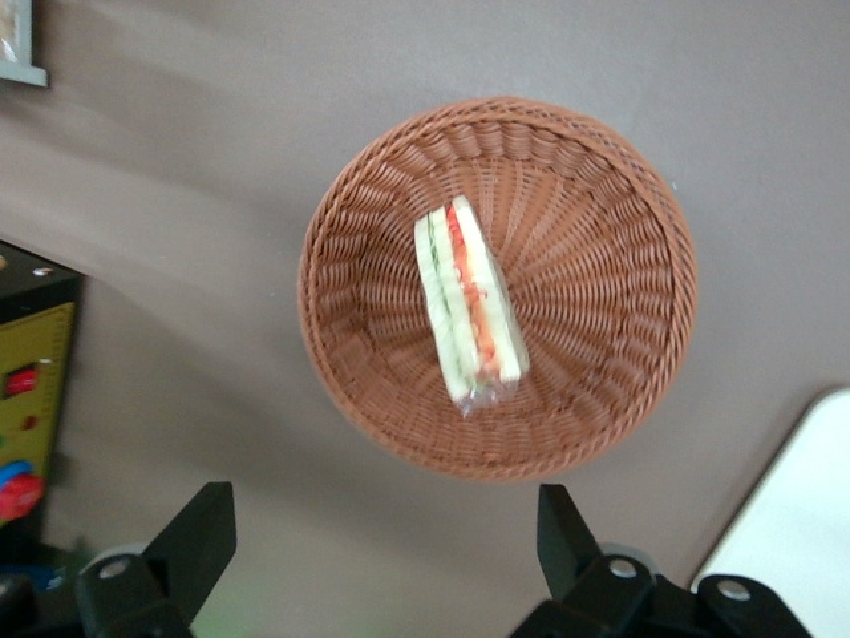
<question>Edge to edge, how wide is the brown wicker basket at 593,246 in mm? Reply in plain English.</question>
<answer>I'd put it at 290 millimeters.</answer>
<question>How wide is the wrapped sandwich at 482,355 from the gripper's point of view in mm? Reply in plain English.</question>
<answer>55 millimeters, roughly.</answer>
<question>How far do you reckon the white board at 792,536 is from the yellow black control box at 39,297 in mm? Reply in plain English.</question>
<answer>The distance is about 693 millimeters.</answer>
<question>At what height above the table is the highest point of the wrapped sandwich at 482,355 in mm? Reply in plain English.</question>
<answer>It reaches 132 millimeters.</answer>
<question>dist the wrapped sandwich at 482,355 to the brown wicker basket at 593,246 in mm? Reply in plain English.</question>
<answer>Around 144 millimeters, point to point.</answer>
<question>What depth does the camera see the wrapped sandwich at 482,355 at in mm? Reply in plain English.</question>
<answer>It's 327 millimeters away.</answer>
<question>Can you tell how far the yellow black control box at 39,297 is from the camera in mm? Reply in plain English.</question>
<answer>About 422 millimeters.</answer>
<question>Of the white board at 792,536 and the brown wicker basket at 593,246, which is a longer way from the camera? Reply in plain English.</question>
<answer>The white board is the farther one.</answer>
